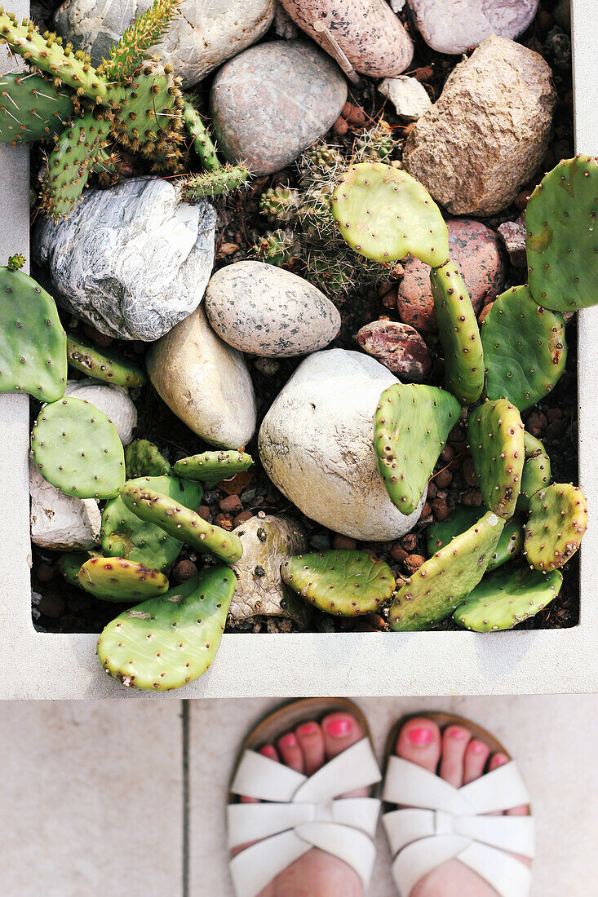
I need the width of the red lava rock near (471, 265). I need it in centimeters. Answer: 5.2
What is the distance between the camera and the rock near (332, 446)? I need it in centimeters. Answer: 49.8
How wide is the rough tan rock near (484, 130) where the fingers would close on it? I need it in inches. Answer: 2.7
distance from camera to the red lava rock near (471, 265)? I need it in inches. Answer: 21.1
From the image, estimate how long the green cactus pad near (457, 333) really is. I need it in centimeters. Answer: 7.3
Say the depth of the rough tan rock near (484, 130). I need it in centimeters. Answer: 52.1
